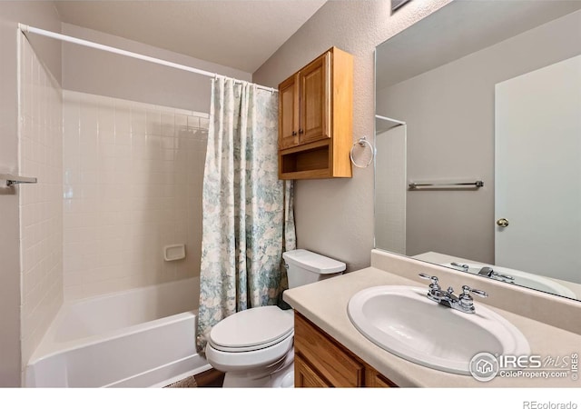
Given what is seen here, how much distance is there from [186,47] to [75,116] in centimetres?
105

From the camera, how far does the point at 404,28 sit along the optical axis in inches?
44.6

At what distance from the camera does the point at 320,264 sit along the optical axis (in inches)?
56.1

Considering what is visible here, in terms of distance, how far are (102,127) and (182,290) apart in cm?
156

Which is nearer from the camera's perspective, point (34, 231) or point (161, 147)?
point (34, 231)

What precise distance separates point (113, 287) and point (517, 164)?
8.82 feet

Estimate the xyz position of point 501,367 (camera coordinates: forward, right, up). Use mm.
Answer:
(556, 496, -383)

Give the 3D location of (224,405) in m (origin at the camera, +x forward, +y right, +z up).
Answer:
(0.55, -0.15, -0.47)

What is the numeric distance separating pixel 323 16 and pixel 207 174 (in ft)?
4.23

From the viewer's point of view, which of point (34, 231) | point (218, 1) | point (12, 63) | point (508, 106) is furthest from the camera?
point (218, 1)

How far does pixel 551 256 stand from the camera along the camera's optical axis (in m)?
0.75

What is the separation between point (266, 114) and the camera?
5.69 ft

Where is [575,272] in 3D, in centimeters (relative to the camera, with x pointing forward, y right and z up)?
(71, 86, -20)

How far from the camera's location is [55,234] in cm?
165

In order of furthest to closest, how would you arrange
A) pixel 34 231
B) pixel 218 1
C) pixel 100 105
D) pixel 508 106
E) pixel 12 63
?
pixel 100 105 → pixel 218 1 → pixel 34 231 → pixel 12 63 → pixel 508 106

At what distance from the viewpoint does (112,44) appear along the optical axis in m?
1.92

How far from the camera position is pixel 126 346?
1.39 meters

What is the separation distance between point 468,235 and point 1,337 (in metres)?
1.88

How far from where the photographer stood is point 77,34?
1800 millimetres

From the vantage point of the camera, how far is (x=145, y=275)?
2125 mm

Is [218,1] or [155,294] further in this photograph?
[155,294]

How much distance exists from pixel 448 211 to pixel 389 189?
29cm

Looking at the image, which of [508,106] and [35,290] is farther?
[35,290]
